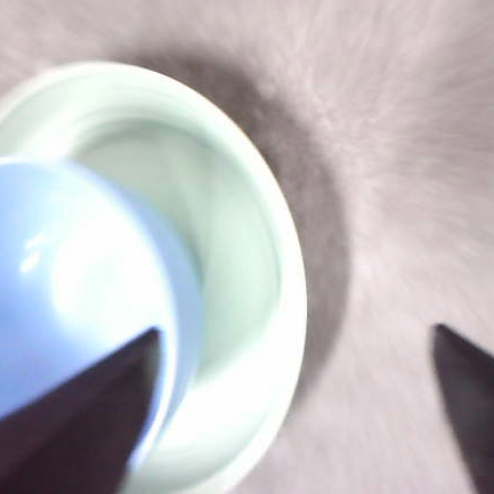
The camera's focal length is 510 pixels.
**how far from the bowl seen at <25, 288> are the gripper tips right now**
178 millimetres

